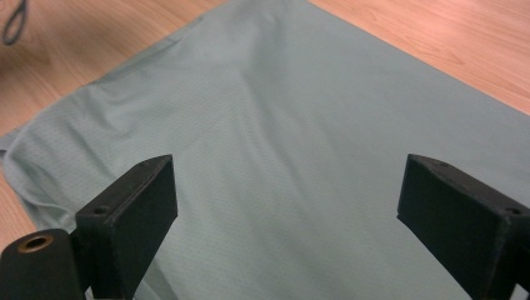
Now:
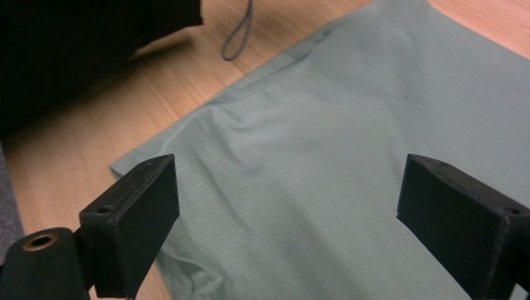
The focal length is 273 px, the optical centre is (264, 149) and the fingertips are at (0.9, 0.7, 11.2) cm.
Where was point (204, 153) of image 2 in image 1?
[77, 122]
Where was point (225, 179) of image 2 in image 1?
[98, 142]
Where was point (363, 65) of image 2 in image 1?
[228, 43]
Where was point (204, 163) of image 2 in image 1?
[76, 130]
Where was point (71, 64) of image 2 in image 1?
out of view
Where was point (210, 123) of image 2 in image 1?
[86, 99]
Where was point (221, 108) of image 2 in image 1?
[99, 86]
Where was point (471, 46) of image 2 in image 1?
[324, 23]
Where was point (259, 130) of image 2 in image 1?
[131, 101]
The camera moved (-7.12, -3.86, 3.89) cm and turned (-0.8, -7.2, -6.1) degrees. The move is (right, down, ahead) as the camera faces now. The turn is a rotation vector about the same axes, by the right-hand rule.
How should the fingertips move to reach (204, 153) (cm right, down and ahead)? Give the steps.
Same point in image 1: (77, 122)
Lens distortion: small
Without the rotation = (77, 122) rotated by (0.8, 7.2, 6.1) degrees = (127, 104)
Disparity in x = 127 - 204 = -77 px
Pixels from centre = 127 - 264 = -137 px
Depth = (focal length * move right - pixels from centre * move ahead) / disparity = (273 * (-7.12) - (-137) * 3.89) / (-77) = (-1943.76 - (-532.93)) / (-77) = -1410.83 / (-77) = 18.3 cm
Right of the camera = (x - centre x) * depth / focal length = (204 - 264) * 18.3 / 273 = -4.0 cm
Down from the camera = (y - centre y) * depth / focal length = (153 - 149) * 18.3 / 273 = 0.3 cm
From the fingertips = (right, down, depth) - fingertips = (-4.0, 0.3, 18.3) - (0.9, 0.7, 11.2) = (-4.9, -0.4, 7.1) cm
If I closed now, would that point be between the fingertips? no
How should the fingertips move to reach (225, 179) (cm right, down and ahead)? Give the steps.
Same point in image 1: (98, 142)
Lens distortion: small
Without the rotation = (98, 142) rotated by (0.8, 7.2, 6.1) degrees = (143, 124)
Disparity in x = 143 - 225 = -82 px
Pixels from centre = 143 - 264 = -121 px
Depth = (focal length * move right - pixels from centre * move ahead) / disparity = (273 * (-7.12) - (-121) * 3.89) / (-82) = (-1943.76 - (-470.69)) / (-82) = -1473.07 / (-82) = 18.0 cm
Right of the camera = (x - centre x) * depth / focal length = (225 - 264) * 18.0 / 273 = -2.6 cm
Down from the camera = (y - centre y) * depth / focal length = (179 - 149) * 18.0 / 273 = 2.0 cm
From the fingertips = (right, down, depth) - fingertips = (-2.6, 2.0, 18.0) - (0.9, 0.7, 11.2) = (-3.5, 1.3, 6.8) cm
If I closed now, would that point be between the fingertips? no
